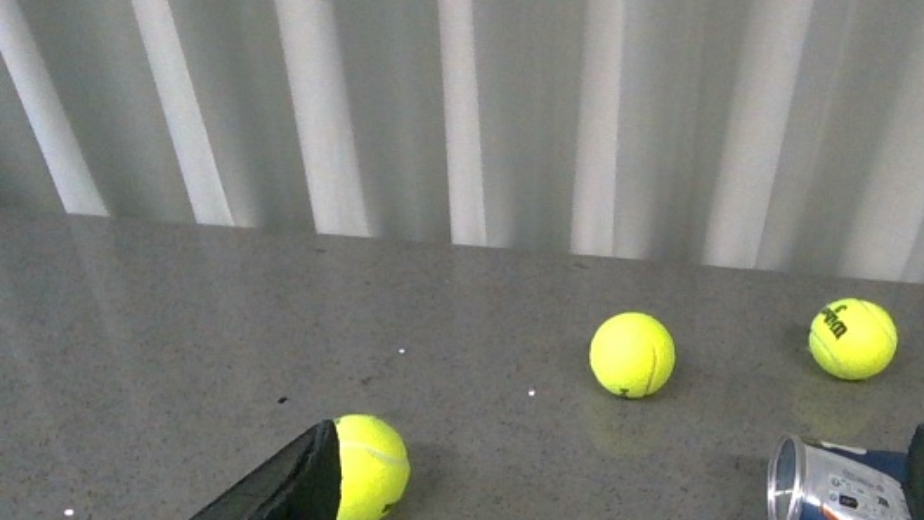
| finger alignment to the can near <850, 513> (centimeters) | 16.2 to the right, then 23.3 down |
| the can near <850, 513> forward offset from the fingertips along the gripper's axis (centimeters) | 20.7 |
